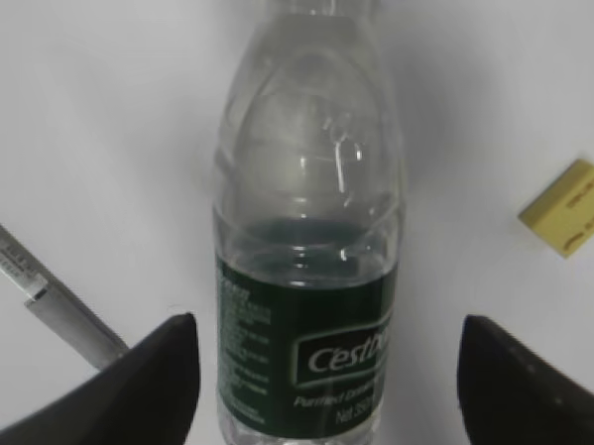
Seen from the wrist camera, the bottle is offset from the fingertips by 0.6cm to the left.
The along-axis distance from the fingertips to the bottle works out to 7.6cm.
Measured from the fingertips, the grey pen is 12.7cm away.
